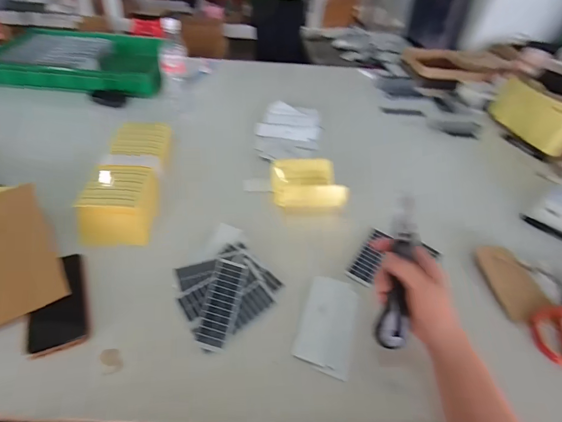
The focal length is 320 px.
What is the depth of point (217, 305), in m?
0.460
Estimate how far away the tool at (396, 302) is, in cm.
38.1
